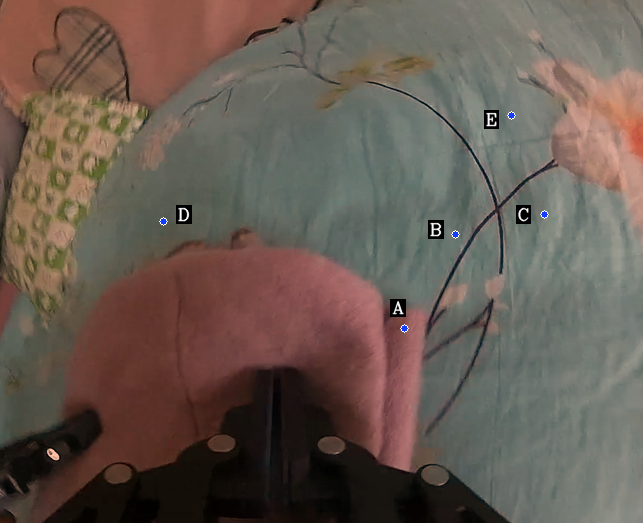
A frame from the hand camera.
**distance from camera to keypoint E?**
approx. 4.8 in

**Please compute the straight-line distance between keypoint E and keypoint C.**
approx. 1.9 in

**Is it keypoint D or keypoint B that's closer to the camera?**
keypoint B

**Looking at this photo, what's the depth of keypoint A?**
approx. 4.4 in

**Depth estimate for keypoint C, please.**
approx. 4.2 in

